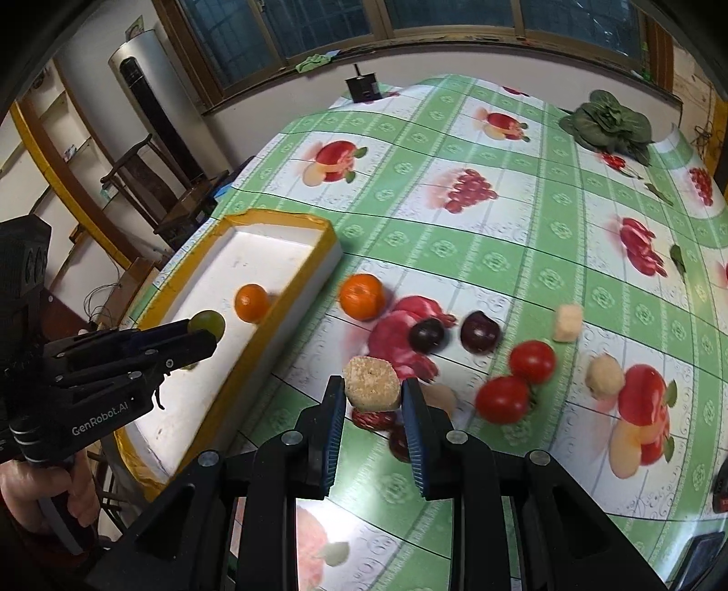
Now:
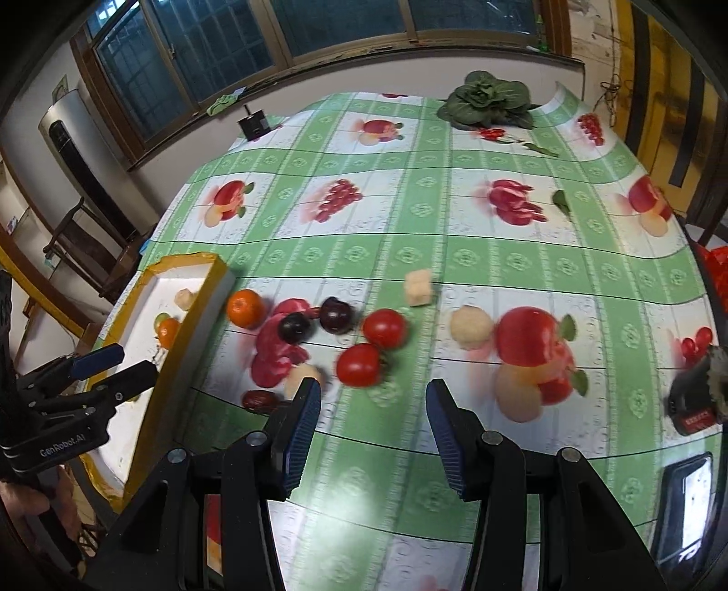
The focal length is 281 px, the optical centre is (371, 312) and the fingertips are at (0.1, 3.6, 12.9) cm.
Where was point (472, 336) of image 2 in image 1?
[610, 389]
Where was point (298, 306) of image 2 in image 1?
[428, 308]
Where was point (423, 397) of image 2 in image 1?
[553, 442]
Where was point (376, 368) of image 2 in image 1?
[524, 407]
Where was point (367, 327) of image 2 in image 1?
[517, 356]
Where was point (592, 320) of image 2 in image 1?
[688, 390]
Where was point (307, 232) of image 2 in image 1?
[436, 221]
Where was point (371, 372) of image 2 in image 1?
[518, 410]
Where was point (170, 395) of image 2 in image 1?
[248, 381]
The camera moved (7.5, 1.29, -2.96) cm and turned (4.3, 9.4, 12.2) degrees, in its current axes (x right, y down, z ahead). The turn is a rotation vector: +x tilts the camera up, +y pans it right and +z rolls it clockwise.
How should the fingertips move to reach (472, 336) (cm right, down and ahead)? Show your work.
Same point in image 1: (610, 389)
Lens distortion: too large to triangulate
Depth ~ 18.4 cm
Right of the camera ~ 7.0 cm
Down from the camera ~ 1.6 cm
From the fingertips = (right, down, depth) - fingertips = (7.0, 1.6, 18.4) - (0.1, 3.6, 12.9) = (6.9, -2.0, 5.5) cm
Between the fingers? no
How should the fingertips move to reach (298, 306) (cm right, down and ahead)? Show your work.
Same point in image 1: (428, 308)
Lens distortion: small
Without the rotation = (428, 308) rotated by (-4.3, -9.4, -12.2) degrees = (382, 322)
Shift in x = 382 - 298 = 84 px
Pixels from centre = 382 - 371 = 11 px
Depth = (focal length * move right - pixels from centre * move ahead) / shift = (281 * 7.5 - 11 * (-2.96)) / 84 = (2107.5 - (-32.56)) / 84 = 2140.06 / 84 = 25.5 cm
Right of the camera ~ -6.8 cm
Down from the camera ~ -0.6 cm
From the fingertips = (right, down, depth) - fingertips = (-6.8, -0.6, 25.5) - (0.1, 3.6, 12.9) = (-6.9, -4.2, 12.6) cm
Between the fingers? no
